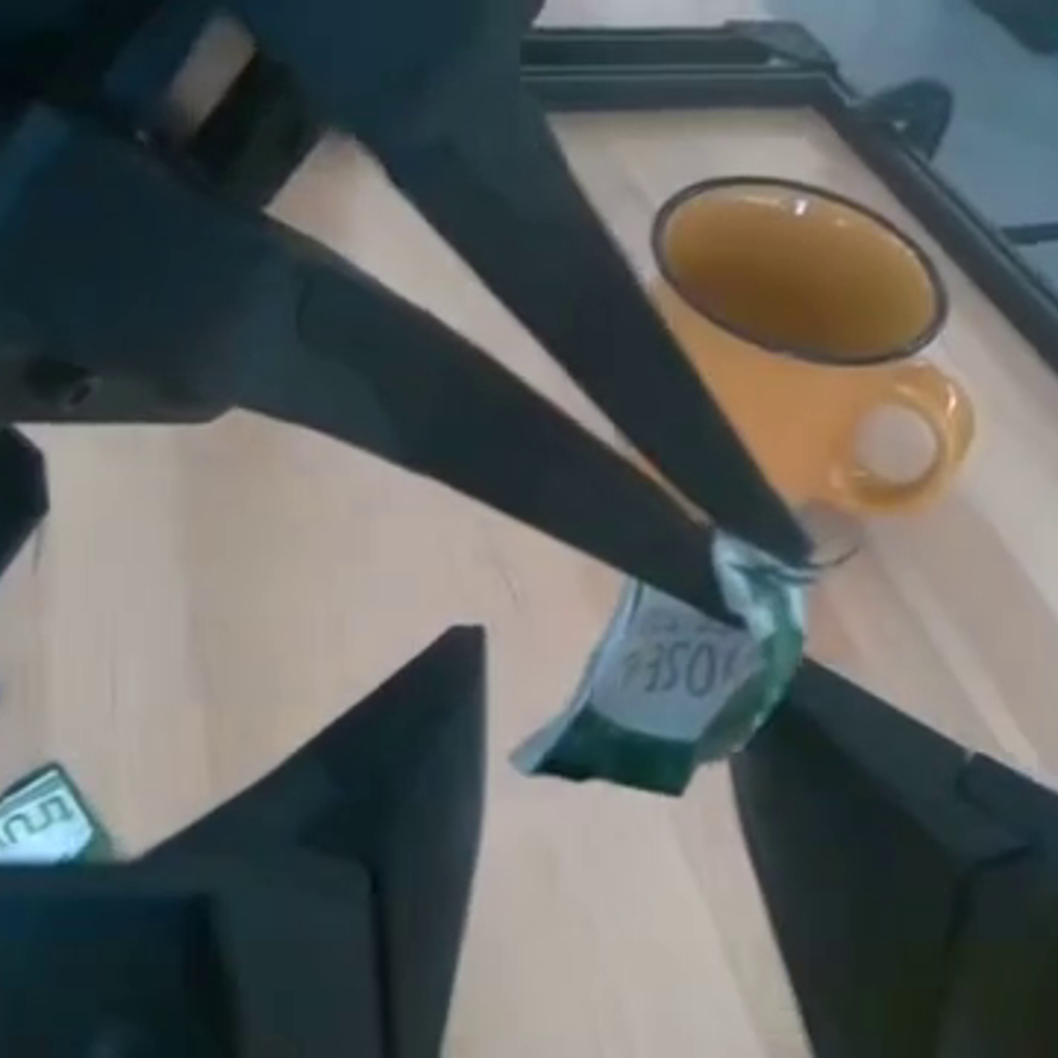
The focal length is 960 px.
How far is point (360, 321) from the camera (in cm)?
9.1
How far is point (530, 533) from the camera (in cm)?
37.6
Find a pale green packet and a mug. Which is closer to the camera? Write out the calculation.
Pale green packet: at (680, 692), depth ≈ 9.6 cm
Mug: at (797, 292), depth ≈ 38.1 cm
Depths: 9.6 < 38.1
Answer: pale green packet
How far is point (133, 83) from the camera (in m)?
0.099
